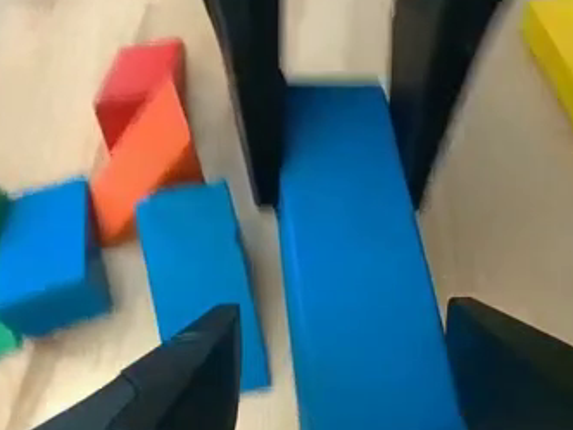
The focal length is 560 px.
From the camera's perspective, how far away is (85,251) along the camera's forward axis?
17.2 centimetres

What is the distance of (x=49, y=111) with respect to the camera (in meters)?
0.232

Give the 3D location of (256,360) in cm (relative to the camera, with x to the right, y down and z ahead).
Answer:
(-0.9, 4.4, 16.7)

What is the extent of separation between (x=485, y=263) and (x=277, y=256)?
70 millimetres

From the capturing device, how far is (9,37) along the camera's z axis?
25.7 cm

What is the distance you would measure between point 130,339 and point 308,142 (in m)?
0.090

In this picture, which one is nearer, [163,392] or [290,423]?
[163,392]

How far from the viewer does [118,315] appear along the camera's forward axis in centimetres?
18.3

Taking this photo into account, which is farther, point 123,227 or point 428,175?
point 123,227

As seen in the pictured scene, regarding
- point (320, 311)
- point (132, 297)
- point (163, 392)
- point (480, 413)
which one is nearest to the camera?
point (163, 392)

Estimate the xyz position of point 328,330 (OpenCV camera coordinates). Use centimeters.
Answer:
(0.8, 2.3, 11.1)

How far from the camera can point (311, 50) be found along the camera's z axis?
24.0 centimetres

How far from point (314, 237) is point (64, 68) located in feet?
0.569

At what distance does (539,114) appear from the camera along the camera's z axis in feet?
0.711

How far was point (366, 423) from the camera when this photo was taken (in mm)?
102

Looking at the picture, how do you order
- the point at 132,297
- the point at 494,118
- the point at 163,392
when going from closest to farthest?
1. the point at 163,392
2. the point at 132,297
3. the point at 494,118

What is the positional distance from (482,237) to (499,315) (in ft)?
0.329

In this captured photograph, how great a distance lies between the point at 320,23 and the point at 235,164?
0.082 metres

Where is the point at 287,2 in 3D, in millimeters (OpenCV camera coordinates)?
(0, -96, 256)

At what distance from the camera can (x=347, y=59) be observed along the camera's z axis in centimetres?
23.6

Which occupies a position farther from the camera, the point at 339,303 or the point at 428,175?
the point at 428,175

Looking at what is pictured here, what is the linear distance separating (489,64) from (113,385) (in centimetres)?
21.0

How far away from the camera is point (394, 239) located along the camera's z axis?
0.403 feet
